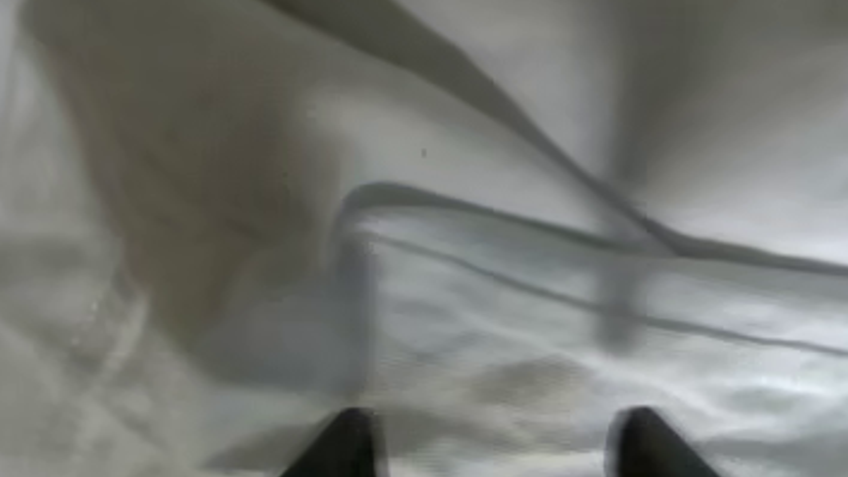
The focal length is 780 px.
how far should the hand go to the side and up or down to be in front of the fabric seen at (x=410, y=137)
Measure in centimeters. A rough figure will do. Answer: That's 1 cm to the left and 4 cm up.
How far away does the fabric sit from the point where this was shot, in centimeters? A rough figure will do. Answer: Looks like 9 cm.
